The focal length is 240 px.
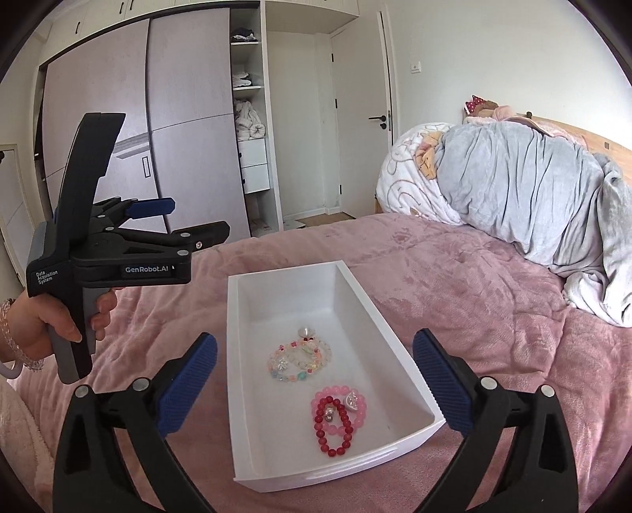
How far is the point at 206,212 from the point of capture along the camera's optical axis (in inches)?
61.65

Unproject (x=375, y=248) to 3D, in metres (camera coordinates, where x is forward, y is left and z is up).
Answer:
(0.606, -0.152, 0.034)

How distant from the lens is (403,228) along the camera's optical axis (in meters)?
0.72

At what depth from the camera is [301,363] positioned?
33.0 centimetres

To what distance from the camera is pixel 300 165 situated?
2.33m

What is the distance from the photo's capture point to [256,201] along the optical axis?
2.10 meters

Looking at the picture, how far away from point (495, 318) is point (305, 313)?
37.5cm

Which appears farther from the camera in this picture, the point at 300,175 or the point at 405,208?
the point at 300,175

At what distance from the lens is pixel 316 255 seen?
0.57 metres

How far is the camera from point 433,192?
28.05 inches

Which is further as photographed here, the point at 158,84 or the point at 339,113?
the point at 339,113

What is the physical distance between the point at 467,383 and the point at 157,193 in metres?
1.74

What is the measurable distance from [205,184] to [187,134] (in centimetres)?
38.4

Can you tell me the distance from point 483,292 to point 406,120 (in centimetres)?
155.2

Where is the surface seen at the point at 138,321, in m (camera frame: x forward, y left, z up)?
(0.391, 0.365, -0.121)

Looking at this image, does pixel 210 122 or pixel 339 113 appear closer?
pixel 210 122

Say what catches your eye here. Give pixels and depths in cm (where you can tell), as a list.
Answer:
- white tray [399,347]: 23.4 cm
- pink bedspread [494,316]: 37.8 cm
- beaded bracelets [334,424]

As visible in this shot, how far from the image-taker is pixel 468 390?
6.3 centimetres
